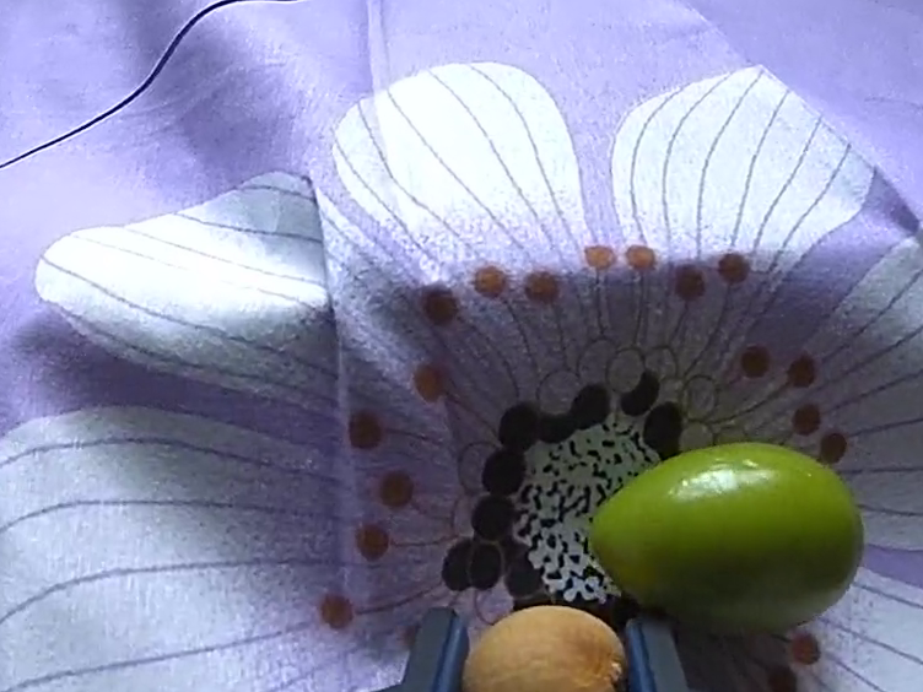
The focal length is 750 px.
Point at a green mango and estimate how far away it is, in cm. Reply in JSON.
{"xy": [733, 538], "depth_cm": 11.1}
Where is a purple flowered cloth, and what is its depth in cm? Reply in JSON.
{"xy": [208, 277], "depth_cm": 12.2}
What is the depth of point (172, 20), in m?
0.18
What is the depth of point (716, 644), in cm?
13.1
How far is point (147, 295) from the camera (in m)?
0.12
